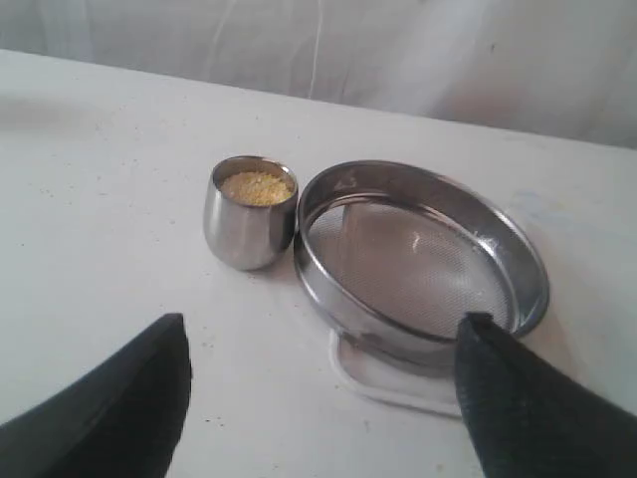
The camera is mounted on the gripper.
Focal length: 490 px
Out of the grains at pixel (256, 187) and the sieve at pixel (383, 322), which is closer in?
=> the sieve
Along the viewing direction, how far away is the cup at pixel (249, 230)? I need it in inches.
=> 14.6in
Looking at this photo, is the tray at pixel (383, 383) or the spot at (106, 73) farther from where the picture was taken?
=> the spot at (106, 73)
Looking at this photo, what's the depth of the spot at (560, 272)? I need it in inches.
=> 19.0in
Quick one: depth of the spot at (568, 334)? I need it in inches.
=> 16.5in
Which of the two, the spot at (304, 258) or the spot at (558, 267), is further from the camera?
=> the spot at (558, 267)
Tell me how far it is between the grains at pixel (256, 187) and the spot at (558, 267). I need it in inches.
=> 12.2in
Distance from camera: which is greater, the spot at (453, 122) or the spot at (54, 130)?
=> the spot at (453, 122)
